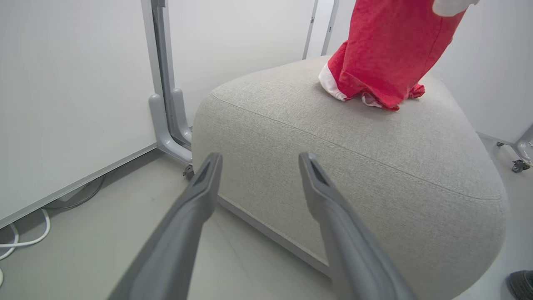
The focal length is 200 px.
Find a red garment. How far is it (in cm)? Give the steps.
Pixel: (393, 48)
Endpoints: (349, 30), (430, 67)
Apparent size = √((430 - 349)² + (67 - 30)²) = 89 px
Actual size ≈ 13.2 cm
Depth = focal length × actual size / apparent size = 200 × 13.2 / 89 = 29.7 cm
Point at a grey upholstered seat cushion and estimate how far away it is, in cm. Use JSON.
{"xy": [404, 159], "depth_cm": 27.2}
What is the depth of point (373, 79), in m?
0.328
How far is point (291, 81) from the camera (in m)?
0.440
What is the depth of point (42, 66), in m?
0.371
